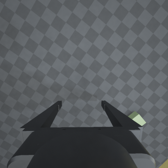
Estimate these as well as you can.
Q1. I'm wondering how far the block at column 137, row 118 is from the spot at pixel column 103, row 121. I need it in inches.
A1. 3.0

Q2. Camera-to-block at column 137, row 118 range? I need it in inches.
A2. 7.6

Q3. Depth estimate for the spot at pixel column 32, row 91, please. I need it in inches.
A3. 7.6

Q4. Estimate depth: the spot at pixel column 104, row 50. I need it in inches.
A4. 7.3

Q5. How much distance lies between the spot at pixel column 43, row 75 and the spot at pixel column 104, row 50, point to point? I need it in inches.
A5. 5.5

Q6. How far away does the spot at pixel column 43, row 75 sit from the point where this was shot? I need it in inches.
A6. 7.4

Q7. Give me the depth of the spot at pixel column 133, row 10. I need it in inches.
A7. 6.9

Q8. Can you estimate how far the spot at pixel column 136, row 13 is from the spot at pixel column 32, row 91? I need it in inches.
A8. 10.6

